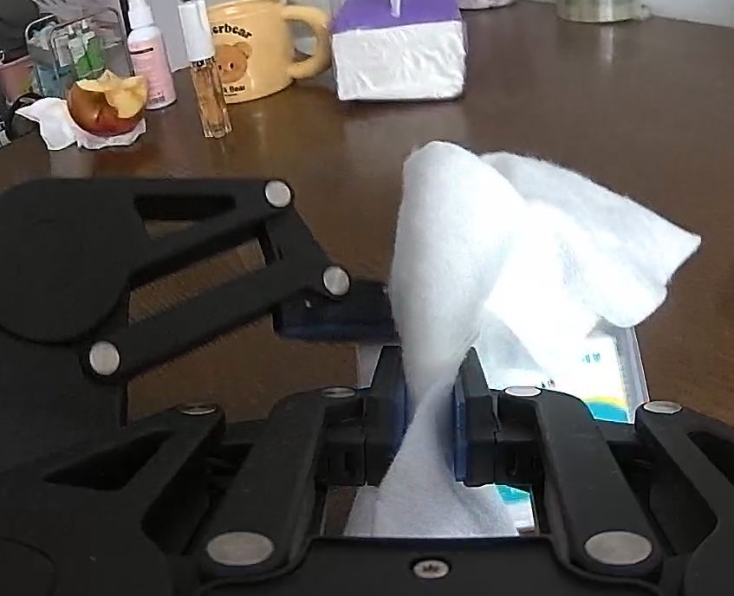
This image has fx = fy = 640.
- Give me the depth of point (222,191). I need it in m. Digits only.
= 0.162
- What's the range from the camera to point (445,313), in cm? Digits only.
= 12.6
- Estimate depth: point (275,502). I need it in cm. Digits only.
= 6.8
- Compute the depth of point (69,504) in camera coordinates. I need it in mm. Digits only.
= 65
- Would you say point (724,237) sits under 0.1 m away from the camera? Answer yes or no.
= no
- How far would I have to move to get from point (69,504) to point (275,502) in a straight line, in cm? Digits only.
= 2.3
